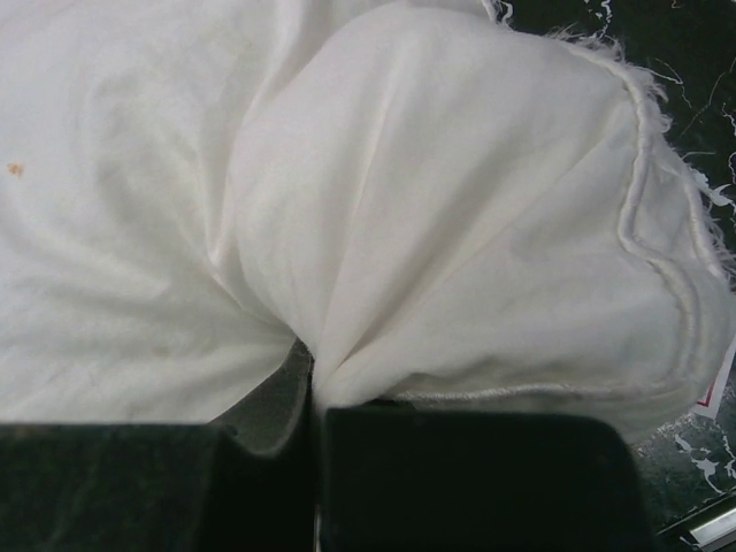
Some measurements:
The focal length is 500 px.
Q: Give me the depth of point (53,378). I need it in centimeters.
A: Roughly 15.7 cm.
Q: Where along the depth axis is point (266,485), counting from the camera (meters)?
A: Roughly 0.047 m.
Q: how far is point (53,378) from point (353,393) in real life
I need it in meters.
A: Roughly 0.119 m.
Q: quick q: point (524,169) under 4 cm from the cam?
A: No.
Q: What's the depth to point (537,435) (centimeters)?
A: Roughly 3.4 cm.
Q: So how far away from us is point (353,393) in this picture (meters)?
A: Roughly 0.092 m.
